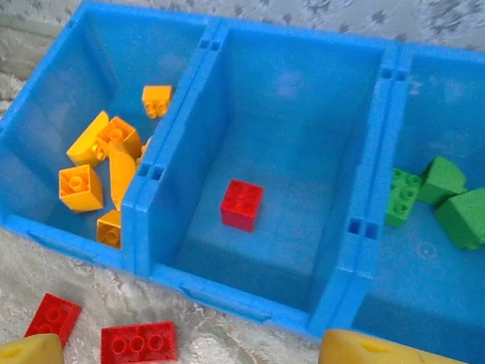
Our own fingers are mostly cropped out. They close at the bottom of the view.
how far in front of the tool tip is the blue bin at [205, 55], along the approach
Roughly 0.280 meters

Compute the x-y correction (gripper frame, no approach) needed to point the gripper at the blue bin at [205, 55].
Right by 0.016 meters and up by 0.058 meters

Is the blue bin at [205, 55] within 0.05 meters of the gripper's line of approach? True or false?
False

